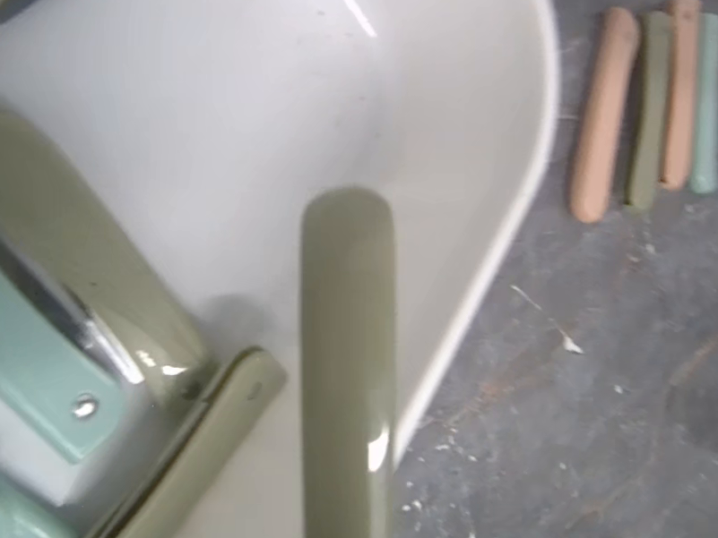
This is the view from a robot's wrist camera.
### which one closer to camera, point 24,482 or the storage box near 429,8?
point 24,482

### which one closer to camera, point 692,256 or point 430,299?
point 430,299

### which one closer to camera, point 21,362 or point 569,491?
point 21,362

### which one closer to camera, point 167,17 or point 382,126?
point 167,17

